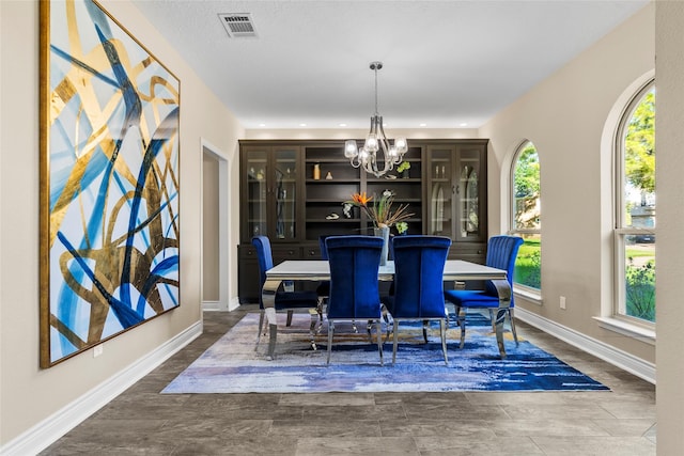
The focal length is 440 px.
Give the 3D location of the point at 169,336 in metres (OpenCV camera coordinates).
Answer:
(-1.44, 0.91, 3.66)

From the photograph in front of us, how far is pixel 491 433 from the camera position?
2221 millimetres

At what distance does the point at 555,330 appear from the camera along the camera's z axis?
4320 mm

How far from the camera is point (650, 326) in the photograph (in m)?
3.21

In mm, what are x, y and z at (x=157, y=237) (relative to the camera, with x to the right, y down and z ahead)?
(-1402, 73, 3338)

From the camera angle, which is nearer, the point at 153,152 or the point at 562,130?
the point at 153,152

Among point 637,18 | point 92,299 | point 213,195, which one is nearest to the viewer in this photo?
point 92,299

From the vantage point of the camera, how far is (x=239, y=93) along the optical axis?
4988 millimetres

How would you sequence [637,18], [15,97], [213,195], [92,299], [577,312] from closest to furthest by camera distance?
1. [15,97]
2. [92,299]
3. [637,18]
4. [577,312]
5. [213,195]

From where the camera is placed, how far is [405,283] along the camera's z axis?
3.32 meters

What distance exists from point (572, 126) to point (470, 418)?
115 inches

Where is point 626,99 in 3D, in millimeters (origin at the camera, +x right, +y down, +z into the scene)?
(2215, -997, 3414)

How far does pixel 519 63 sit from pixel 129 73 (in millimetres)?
3338

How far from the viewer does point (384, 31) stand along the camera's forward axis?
11.2 feet

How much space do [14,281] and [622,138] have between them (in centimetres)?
416

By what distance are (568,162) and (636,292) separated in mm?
1336

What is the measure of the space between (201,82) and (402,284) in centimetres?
301

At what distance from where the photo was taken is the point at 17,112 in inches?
75.6

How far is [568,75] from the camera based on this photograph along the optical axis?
411 centimetres

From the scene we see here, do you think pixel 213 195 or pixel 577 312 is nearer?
pixel 577 312

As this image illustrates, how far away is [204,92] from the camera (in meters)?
4.70

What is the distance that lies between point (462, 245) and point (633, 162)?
2.98 meters
